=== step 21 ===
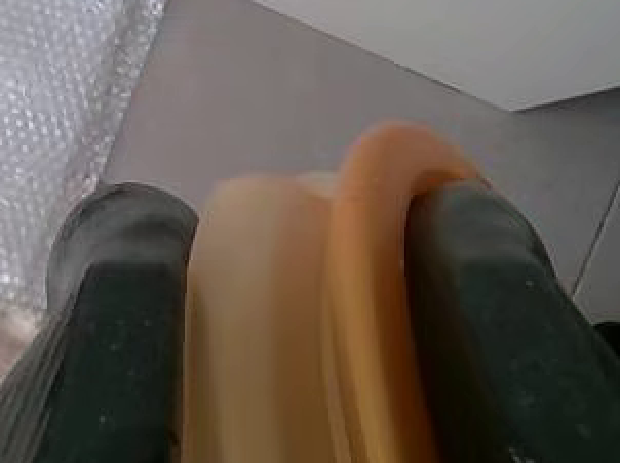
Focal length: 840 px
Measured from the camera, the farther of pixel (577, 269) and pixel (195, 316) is pixel (577, 269).
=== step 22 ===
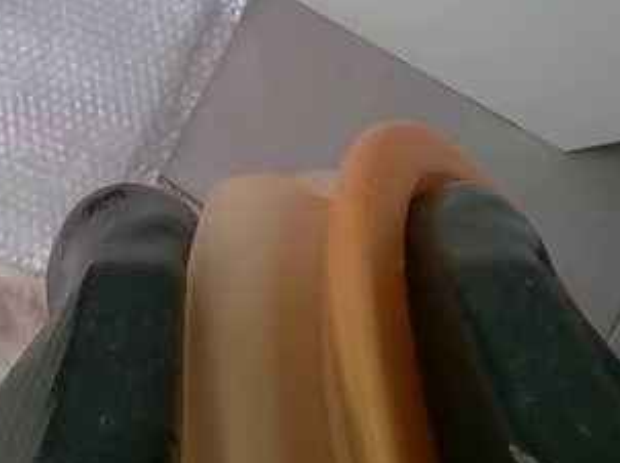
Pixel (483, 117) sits 67.5 centimeters from the camera.
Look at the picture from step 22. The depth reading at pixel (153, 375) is 7.2 centimeters.
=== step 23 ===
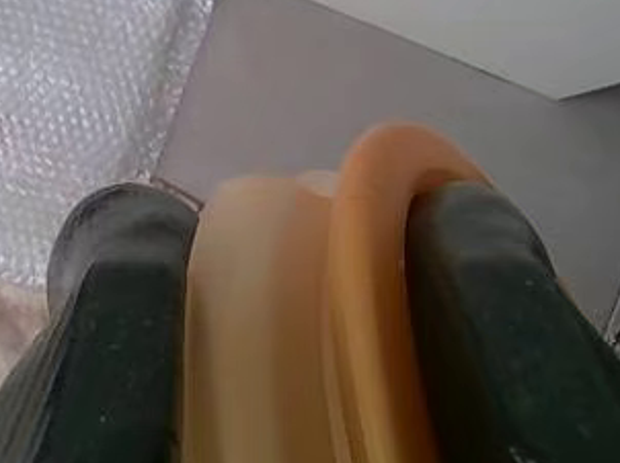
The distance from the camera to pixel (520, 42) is 56.2 centimeters.
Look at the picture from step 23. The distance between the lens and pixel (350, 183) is 9.0 centimeters.
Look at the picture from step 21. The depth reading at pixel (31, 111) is 60.0 centimeters.
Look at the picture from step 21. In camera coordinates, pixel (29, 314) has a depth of 61.5 centimeters.
